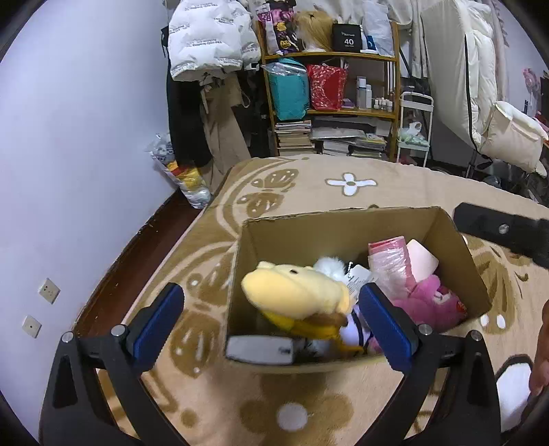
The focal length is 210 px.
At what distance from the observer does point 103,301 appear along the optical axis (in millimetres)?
732

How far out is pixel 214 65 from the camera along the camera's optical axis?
0.594m

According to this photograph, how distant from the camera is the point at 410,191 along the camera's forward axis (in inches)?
15.35

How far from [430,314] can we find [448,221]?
0.368 ft

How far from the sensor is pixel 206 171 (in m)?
1.079

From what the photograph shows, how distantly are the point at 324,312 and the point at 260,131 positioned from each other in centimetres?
114.9

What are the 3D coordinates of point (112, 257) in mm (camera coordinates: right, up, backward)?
(-793, -167, -830)

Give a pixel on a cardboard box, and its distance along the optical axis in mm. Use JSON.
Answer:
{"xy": [343, 223], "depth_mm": 219}

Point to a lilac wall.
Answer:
(69, 154)

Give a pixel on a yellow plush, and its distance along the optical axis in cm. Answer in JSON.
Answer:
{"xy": [295, 292], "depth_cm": 13.9}

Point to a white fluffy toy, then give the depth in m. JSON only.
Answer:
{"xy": [331, 266], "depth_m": 0.240}

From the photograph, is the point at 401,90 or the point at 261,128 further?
the point at 261,128

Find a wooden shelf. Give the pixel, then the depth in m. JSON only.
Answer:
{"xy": [354, 113], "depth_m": 0.927}

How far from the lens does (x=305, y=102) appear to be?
3.070 ft

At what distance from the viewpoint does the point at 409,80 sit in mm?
717

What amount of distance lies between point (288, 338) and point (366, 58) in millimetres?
1194

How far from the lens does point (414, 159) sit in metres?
1.099

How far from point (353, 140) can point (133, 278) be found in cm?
138.2

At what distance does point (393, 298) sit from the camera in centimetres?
18.0

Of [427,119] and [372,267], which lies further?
[427,119]

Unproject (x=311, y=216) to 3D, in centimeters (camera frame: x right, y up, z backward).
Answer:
(4.1, 0.8, -21.4)

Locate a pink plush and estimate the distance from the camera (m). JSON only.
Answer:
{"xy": [429, 302], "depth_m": 0.153}

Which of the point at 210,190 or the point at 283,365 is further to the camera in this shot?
the point at 210,190
